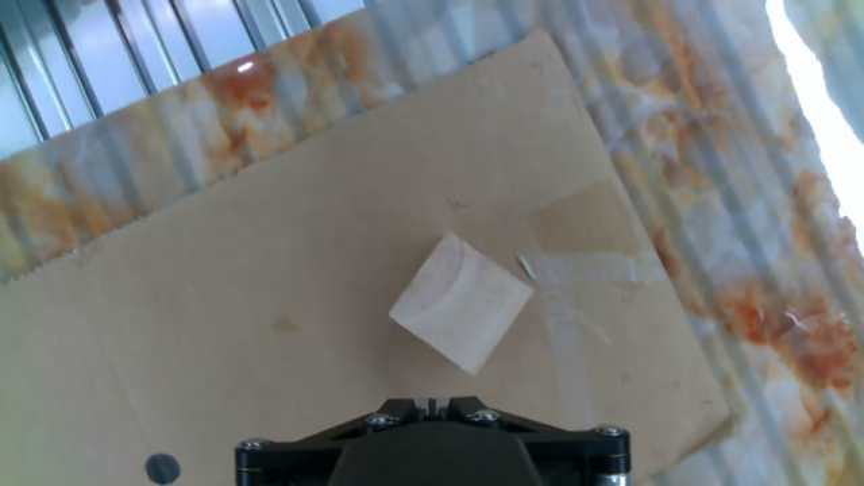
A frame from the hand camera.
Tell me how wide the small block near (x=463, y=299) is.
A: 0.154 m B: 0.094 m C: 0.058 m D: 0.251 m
C: 0.058 m

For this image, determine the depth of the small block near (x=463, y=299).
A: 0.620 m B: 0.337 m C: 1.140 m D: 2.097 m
B: 0.337 m

